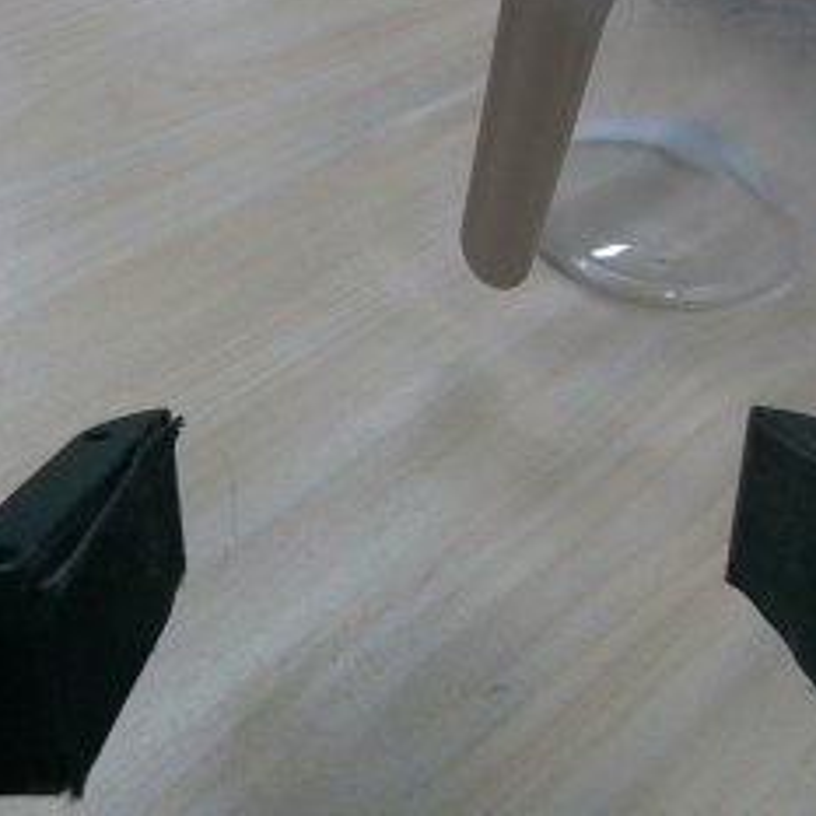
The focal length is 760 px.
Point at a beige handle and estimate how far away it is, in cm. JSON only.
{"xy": [506, 180], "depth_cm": 13.9}
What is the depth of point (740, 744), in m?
0.13
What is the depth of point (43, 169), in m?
0.21
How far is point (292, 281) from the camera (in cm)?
18.6
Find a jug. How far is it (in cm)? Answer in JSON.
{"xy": [684, 131], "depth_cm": 19.1}
